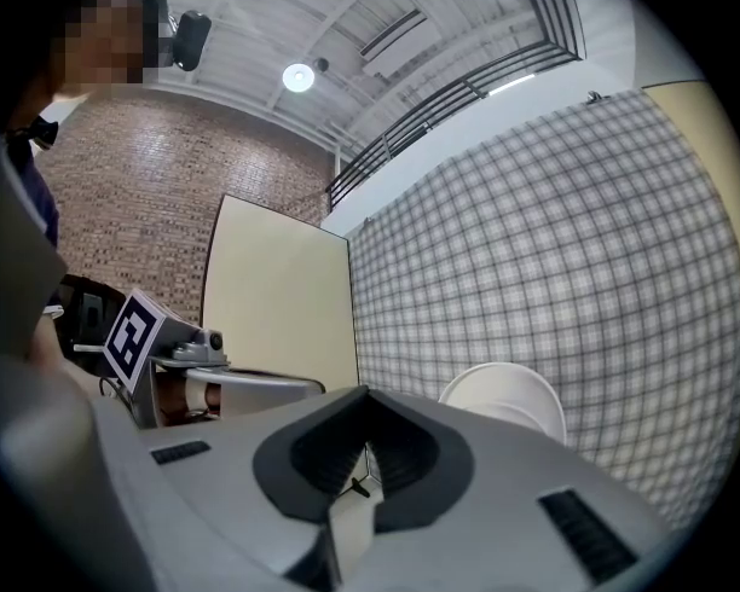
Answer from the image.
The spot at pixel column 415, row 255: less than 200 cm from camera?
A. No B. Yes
B
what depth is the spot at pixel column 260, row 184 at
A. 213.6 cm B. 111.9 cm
A
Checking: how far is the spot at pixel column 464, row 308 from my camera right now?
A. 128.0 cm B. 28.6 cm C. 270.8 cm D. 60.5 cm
D
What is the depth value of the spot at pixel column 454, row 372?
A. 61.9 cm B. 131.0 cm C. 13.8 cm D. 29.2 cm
A
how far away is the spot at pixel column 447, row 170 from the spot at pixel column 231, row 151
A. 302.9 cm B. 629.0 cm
A
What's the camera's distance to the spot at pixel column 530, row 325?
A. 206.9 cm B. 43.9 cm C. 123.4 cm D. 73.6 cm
B
